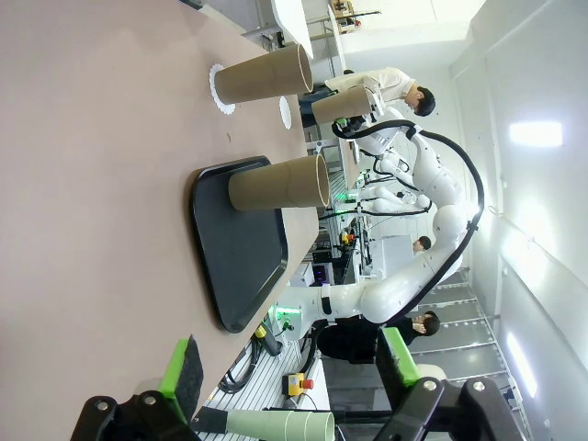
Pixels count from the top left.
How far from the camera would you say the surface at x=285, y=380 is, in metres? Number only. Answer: 1.09
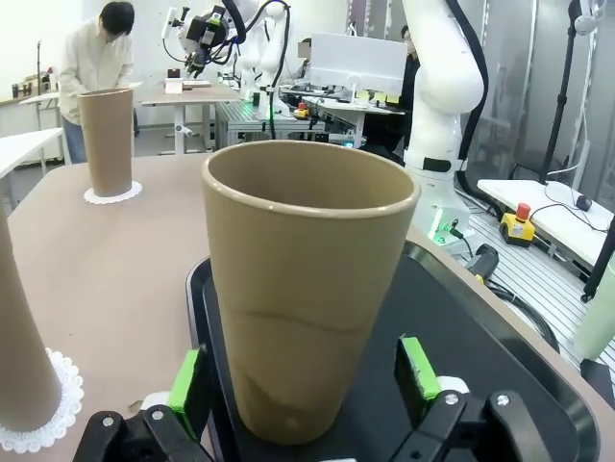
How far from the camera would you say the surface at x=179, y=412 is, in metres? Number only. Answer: 0.09
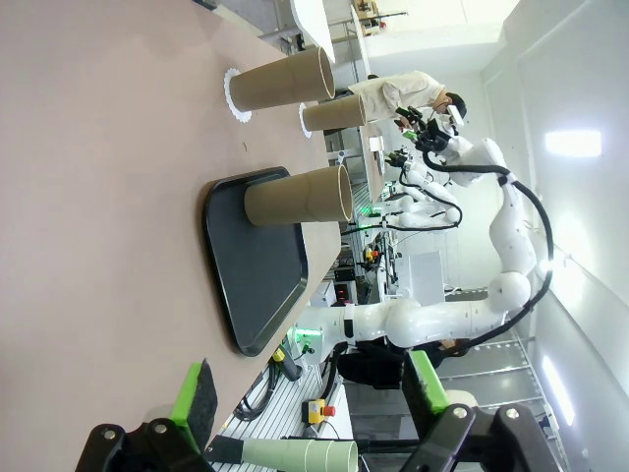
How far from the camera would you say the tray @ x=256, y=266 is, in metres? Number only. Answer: 0.57
